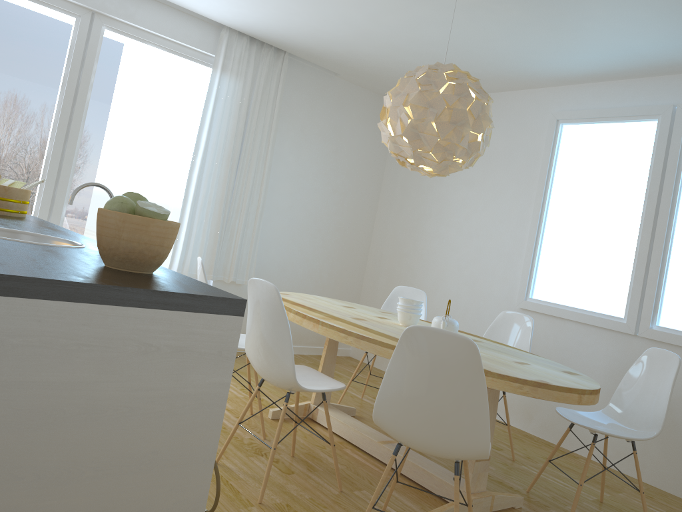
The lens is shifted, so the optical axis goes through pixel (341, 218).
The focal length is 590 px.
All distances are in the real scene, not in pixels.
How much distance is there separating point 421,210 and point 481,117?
8.57 feet

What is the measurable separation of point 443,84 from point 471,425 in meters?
1.75

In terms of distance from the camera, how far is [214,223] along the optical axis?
4923 millimetres

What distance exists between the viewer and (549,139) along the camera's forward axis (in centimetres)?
468

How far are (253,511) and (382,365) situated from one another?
3.45 m

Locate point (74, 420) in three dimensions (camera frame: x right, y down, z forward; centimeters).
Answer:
(-52, 39, 115)

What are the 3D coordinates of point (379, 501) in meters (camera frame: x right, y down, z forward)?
(0.18, 1.29, 2.69)

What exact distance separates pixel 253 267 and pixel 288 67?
1.84 meters

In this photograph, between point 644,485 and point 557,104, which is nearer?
point 644,485

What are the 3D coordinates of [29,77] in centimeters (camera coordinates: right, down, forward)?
(-220, -100, 417)

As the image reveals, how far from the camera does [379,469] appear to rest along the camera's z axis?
3.09 meters

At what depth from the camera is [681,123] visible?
154 inches

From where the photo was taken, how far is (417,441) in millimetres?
2093

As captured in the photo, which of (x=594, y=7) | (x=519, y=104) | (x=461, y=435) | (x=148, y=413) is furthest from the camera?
(x=519, y=104)

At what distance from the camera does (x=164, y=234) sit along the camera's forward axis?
147 centimetres

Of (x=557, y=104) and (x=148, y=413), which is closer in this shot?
(x=148, y=413)

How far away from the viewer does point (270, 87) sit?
522cm

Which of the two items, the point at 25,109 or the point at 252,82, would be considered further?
the point at 252,82

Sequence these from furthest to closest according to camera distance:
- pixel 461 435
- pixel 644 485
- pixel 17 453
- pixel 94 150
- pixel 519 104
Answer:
1. pixel 519 104
2. pixel 94 150
3. pixel 644 485
4. pixel 461 435
5. pixel 17 453

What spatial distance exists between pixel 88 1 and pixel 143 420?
154 inches

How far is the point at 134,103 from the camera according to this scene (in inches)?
183

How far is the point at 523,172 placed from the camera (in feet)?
16.0

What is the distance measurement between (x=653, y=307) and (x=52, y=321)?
3799 millimetres
